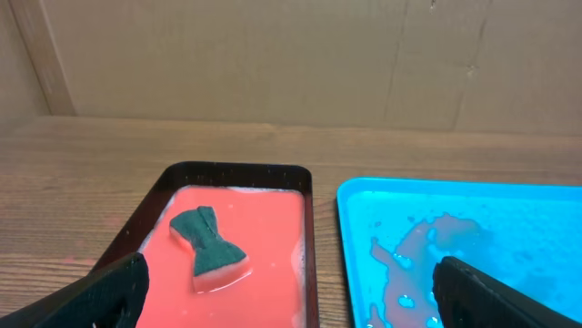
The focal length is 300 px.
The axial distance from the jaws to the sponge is 0.132 m.
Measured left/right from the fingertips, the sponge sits 0.064 m to the left.
